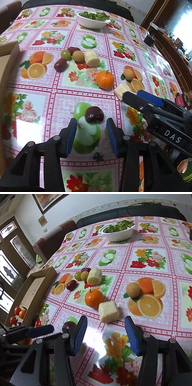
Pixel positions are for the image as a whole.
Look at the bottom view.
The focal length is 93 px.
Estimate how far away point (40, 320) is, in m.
0.21
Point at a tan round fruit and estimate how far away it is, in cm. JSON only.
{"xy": [132, 290], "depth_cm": 15.8}
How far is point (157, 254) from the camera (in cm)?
21.6
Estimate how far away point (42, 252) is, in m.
1.06
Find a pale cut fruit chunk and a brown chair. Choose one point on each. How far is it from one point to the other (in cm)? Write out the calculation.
Pale cut fruit chunk: pixel (108, 313), depth ≈ 13.8 cm
Brown chair: pixel (53, 240), depth ≈ 114.5 cm
Gap in the image plane ≈ 124.2 cm
Depth gap = 114.5 − 13.8 = 100.7 cm
Straight-line distance = √(gap in the image plane² + depth gap²) = √(124.2² + 100.7²) = 159.9 cm
